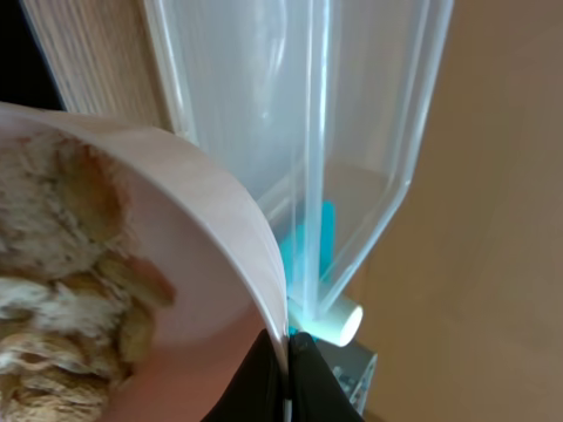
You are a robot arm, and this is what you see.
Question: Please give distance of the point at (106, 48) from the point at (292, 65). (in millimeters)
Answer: Somewhere around 169 millimeters.

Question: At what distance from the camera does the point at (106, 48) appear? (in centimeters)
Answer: Somewhere near 18.2 centimeters.

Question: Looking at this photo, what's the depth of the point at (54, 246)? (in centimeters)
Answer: Estimated at 12.6 centimeters.

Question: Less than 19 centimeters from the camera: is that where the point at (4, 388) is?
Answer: yes

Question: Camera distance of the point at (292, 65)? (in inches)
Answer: The camera is 12.4 inches from the point at (292, 65).

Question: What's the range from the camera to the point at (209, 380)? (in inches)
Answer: About 5.2 inches.

